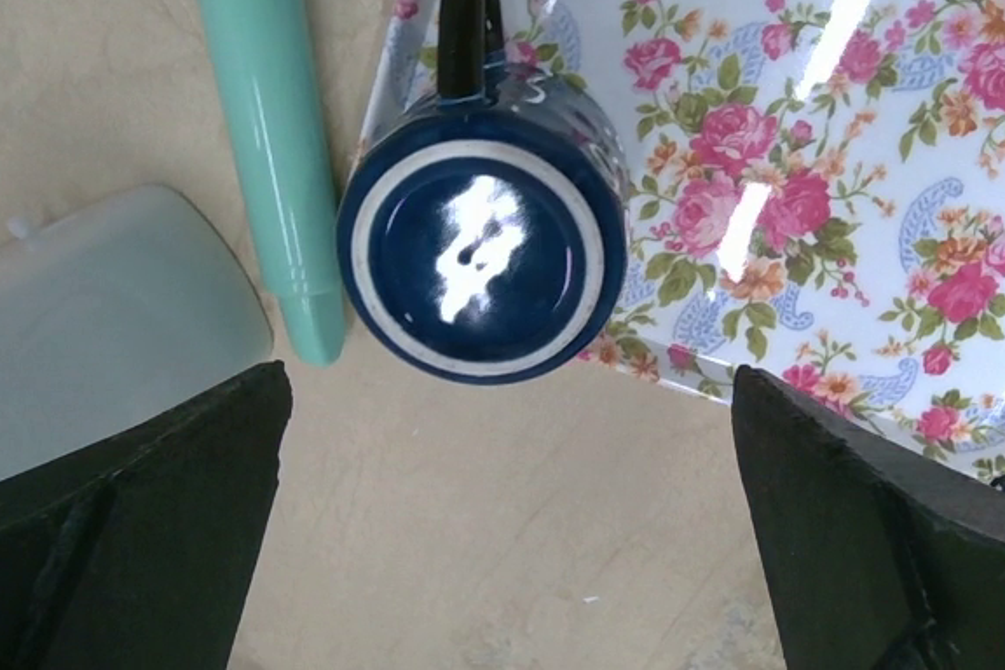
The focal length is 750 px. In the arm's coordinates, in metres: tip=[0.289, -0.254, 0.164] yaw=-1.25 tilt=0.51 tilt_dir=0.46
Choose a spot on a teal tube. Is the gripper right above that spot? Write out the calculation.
Teal tube: pixel (262, 60)
Spot straight below the gripper: (537, 272)
Gap right in the picture: about -0.096 m
Gap up in the picture: about 0.051 m
Picture right, in the arm's axes = (cos(yaw), sin(yaw)) = (cos(-1.25), sin(-1.25)) = (0.315, -0.949)
Picture up, in the arm's axes = (-sin(yaw), cos(yaw)) = (0.949, 0.315)
Move = gap right * picture right + gap up * picture up = -0.096 * (0.315, -0.949) + 0.051 * (0.949, 0.315) = (0.018, 0.107) m
Target = tip + move = (0.289, -0.254) + (0.018, 0.107) = (0.307, -0.147) m
Distance to move = sqrt(0.018^2 + 0.107^2) = 0.109 m
Lined up (within 0.02 m)? 0.109 >= 0.02, so no
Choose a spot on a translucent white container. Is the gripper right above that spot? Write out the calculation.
Translucent white container: pixel (11, 320)
Spot straight below the gripper: (537, 272)
Gap right in the picture: about -0.156 m
Gap up in the picture: about -0.020 m
Picture right, in the arm's axes = (cos(yaw), sin(yaw)) = (cos(-1.25), sin(-1.25)) = (0.315, -0.949)
Picture up, in the arm's axes = (-sin(yaw), cos(yaw)) = (0.949, 0.315)
Move = gap right * picture right + gap up * picture up = -0.156 * (0.315, -0.949) + (-0.020) * (0.949, 0.315) = (-0.068, 0.142) m
Target = tip + move = (0.289, -0.254) + (-0.068, 0.142) = (0.221, -0.112) m
Distance to move = sqrt((-0.068)^2 + 0.142^2) = 0.157 m
Lined up (within 0.02 m)? 0.157 >= 0.02, so no
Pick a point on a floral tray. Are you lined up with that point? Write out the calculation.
Floral tray: pixel (936, 95)
Spot straight below the gripper: (537, 272)
Gap right in the picture: about 0.137 m
Gap up in the picture: about 0.040 m
Picture right, in the arm's axes = (cos(yaw), sin(yaw)) = (cos(-1.25), sin(-1.25)) = (0.315, -0.949)
Picture up, in the arm's axes = (-sin(yaw), cos(yaw)) = (0.949, 0.315)
Move = gap right * picture right + gap up * picture up = 0.137 * (0.315, -0.949) + 0.040 * (0.949, 0.315) = (0.081, -0.117) m
Target = tip + move = (0.289, -0.254) + (0.081, -0.117) = (0.370, -0.371) m
Distance to move = sqrt(0.081^2 + (-0.117)^2) = 0.142 m
Lined up (within 0.02 m)? 0.142 >= 0.02, so no
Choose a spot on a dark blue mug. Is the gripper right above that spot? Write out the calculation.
Dark blue mug: pixel (480, 232)
Spot straight below the gripper: (537, 272)
Gap right in the picture: about -0.016 m
Gap up in the picture: about 0.010 m
Picture right, in the arm's axes = (cos(yaw), sin(yaw)) = (cos(-1.25), sin(-1.25)) = (0.315, -0.949)
Picture up, in the arm's axes = (-sin(yaw), cos(yaw)) = (0.949, 0.315)
Move = gap right * picture right + gap up * picture up = -0.016 * (0.315, -0.949) + 0.010 * (0.949, 0.315) = (0.004, 0.018) m
Target = tip + move = (0.289, -0.254) + (0.004, 0.018) = (0.293, -0.236) m
Distance to move = sqrt(0.004^2 + 0.018^2) = 0.018 m
Lined up (within 0.02 m)? 0.018 < 0.02, so yes
